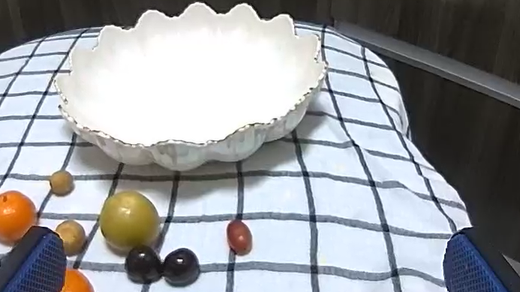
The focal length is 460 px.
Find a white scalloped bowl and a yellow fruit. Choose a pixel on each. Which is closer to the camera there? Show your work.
White scalloped bowl: at (196, 87), depth ~ 55.7 cm
Yellow fruit: at (129, 219), depth ~ 33.2 cm
Depths: 33.2 < 55.7
Closer to the camera: yellow fruit
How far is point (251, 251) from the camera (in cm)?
34.8
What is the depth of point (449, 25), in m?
0.677
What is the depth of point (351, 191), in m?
0.397
